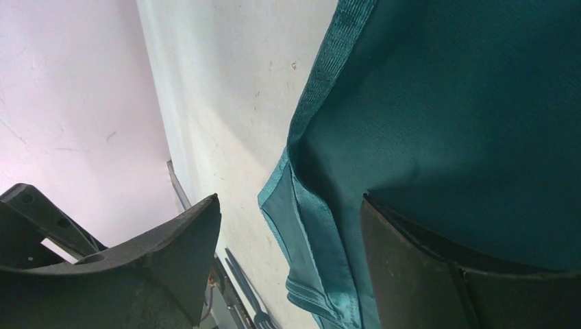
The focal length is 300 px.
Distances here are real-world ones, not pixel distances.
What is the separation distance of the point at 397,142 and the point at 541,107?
1.90 inches

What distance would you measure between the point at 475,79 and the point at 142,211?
3.212 ft

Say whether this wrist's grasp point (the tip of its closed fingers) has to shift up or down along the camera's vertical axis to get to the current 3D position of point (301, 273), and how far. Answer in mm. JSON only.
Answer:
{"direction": "down", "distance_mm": 66}

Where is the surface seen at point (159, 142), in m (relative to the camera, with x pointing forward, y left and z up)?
(0.806, 0.364, 0.060)

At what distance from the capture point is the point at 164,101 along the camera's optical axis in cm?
59.1

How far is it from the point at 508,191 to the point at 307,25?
0.12m

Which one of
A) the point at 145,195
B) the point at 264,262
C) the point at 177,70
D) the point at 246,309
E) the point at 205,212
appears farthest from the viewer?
the point at 145,195

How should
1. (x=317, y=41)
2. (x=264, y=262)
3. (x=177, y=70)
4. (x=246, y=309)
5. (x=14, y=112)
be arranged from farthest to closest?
(x=14, y=112), (x=246, y=309), (x=177, y=70), (x=264, y=262), (x=317, y=41)

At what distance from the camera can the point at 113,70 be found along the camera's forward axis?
644 mm

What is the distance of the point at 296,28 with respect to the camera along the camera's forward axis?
0.521 feet

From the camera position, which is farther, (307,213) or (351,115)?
(307,213)

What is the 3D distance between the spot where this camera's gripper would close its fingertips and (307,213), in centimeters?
4.0

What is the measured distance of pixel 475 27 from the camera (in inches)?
3.27

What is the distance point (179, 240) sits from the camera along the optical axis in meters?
0.09

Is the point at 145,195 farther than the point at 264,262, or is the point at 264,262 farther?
the point at 145,195

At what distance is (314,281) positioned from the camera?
207mm

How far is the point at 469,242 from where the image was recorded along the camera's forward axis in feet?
0.35

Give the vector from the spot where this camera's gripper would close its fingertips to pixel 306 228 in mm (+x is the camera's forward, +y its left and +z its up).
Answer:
(40, -10, -24)

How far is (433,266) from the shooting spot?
7.2 cm

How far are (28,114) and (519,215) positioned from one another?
812 millimetres

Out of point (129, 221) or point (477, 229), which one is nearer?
point (477, 229)

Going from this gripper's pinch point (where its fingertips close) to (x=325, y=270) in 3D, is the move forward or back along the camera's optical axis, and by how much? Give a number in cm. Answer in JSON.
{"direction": "forward", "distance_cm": 3.9}

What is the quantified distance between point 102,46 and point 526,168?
0.74 metres

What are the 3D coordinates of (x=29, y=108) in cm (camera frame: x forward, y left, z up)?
(60.0, 54.2, 11.5)

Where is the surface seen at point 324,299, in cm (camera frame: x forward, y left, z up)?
(20.1, -2.1, -9.2)

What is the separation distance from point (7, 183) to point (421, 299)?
88.6cm

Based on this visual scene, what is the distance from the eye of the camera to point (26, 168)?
2.163 feet
